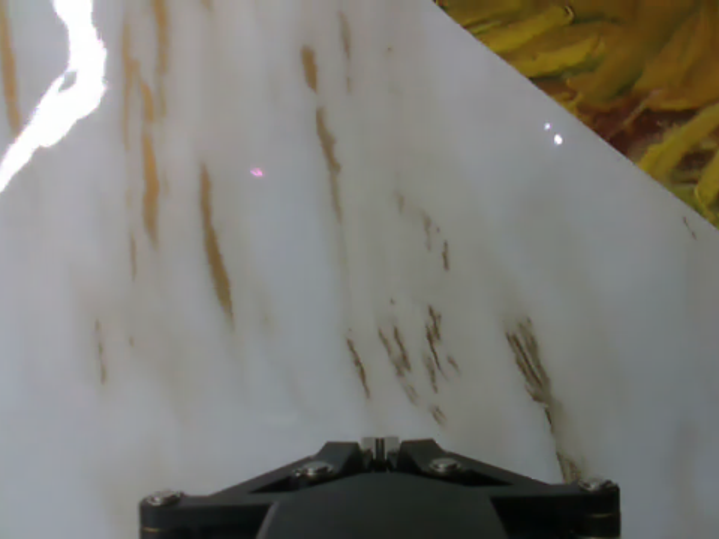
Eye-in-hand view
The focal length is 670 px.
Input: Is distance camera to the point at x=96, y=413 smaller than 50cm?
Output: Yes.
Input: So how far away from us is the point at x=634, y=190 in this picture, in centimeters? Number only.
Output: 29.8
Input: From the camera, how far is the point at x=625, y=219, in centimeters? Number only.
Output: 29.8
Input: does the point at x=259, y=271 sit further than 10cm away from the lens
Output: Yes.
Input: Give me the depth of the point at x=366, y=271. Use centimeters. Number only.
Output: 30.5
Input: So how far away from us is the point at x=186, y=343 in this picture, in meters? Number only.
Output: 0.309
